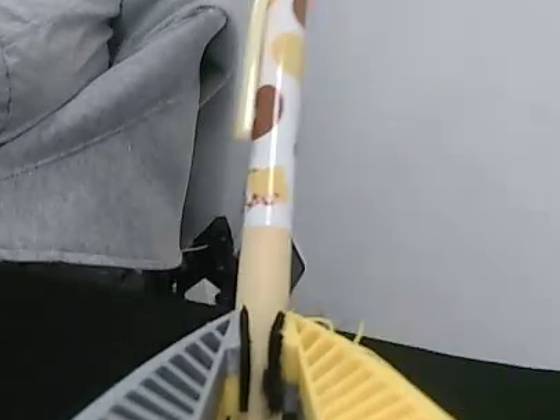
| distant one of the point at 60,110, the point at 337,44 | the point at 337,44 |
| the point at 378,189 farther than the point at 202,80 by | 42.0 cm |
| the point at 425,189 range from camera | 96.0 cm |
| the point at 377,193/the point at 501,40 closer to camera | the point at 501,40 |
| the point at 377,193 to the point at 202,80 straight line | 49.8 cm |
